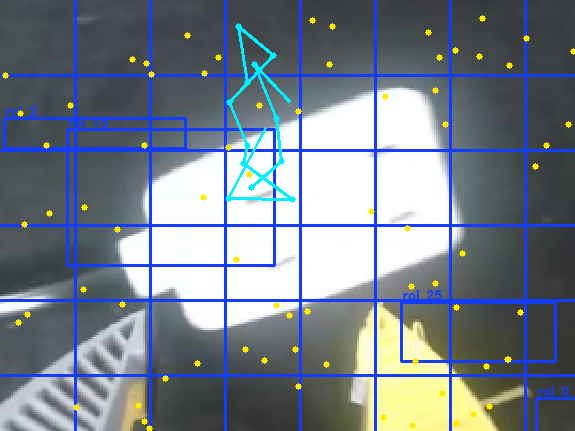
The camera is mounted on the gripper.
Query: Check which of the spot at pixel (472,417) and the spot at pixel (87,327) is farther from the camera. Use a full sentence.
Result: Of the spot at pixel (472,417) and the spot at pixel (87,327), the one sitting further away is the spot at pixel (87,327).
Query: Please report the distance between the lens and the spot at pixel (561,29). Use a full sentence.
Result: The camera's distance to the spot at pixel (561,29) comes out to 5.9 in.
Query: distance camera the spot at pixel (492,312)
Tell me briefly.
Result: The spot at pixel (492,312) sits 6.1 in from the camera.
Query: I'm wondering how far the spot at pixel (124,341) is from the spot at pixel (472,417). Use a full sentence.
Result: The spot at pixel (472,417) and the spot at pixel (124,341) sit about 2.2 in from each other.
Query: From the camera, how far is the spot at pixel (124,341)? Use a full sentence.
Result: In camera coordinates, the spot at pixel (124,341) has a depth of 4.2 in.
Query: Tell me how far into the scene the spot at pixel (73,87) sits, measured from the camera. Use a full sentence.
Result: From the viewpoint of this photo, the spot at pixel (73,87) is 5.1 in away.
